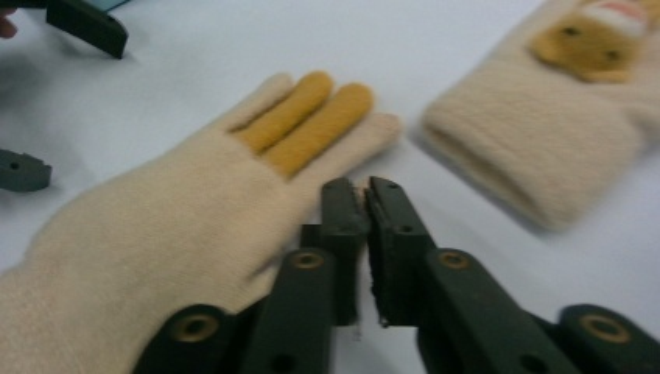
The estimated depth of point (534, 203) from the camera is 124 millimeters.
Measured from the camera, point (226, 223) is 115 millimeters away.
The distance of point (400, 315) from point (290, 102) is about 116 millimeters.
In the comparison between point (242, 262) and point (550, 47), the closer to the camera is point (242, 262).
The z-distance from the camera to point (290, 102) is 162 millimeters.
The z-distance from the camera to point (383, 156) is 154 millimeters.
